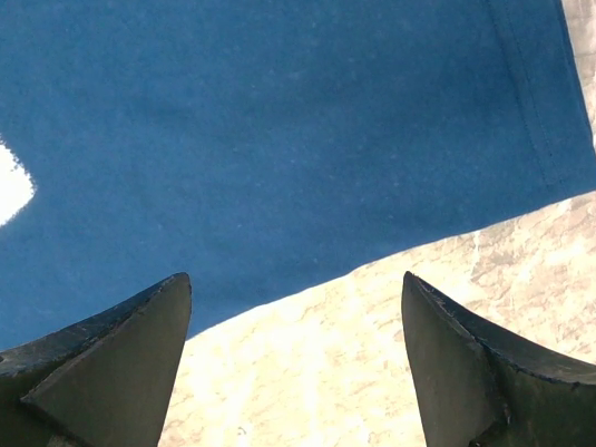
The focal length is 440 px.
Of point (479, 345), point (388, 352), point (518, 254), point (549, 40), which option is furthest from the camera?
point (388, 352)

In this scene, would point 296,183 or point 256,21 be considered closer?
point 256,21

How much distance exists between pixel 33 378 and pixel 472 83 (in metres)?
0.208

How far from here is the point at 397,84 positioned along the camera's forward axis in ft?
0.688

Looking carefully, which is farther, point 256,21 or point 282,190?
point 282,190

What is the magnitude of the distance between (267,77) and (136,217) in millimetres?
105

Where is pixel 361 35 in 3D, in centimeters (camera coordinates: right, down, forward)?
(2.9, -8.7, 20.2)

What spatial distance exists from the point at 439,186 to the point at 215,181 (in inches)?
4.64

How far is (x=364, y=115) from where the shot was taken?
0.216 m

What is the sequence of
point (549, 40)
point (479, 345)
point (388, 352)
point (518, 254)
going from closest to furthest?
point (479, 345)
point (549, 40)
point (518, 254)
point (388, 352)

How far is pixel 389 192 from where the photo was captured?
0.231 m

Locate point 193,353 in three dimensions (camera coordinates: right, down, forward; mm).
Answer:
(-67, 83, 279)

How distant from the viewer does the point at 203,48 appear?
208 millimetres

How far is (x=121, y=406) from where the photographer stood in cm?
9.8

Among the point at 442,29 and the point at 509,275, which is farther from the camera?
the point at 509,275

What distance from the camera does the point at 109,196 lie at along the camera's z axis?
239 mm

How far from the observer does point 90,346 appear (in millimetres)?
87

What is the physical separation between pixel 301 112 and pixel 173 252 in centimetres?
10.7

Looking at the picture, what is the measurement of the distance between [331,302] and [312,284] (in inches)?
0.66

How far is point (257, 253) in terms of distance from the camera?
0.249 metres

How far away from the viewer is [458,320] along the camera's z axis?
100 mm

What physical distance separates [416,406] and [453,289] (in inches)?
3.66

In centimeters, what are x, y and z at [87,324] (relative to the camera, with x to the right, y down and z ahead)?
(-4.8, 2.3, 10.1)
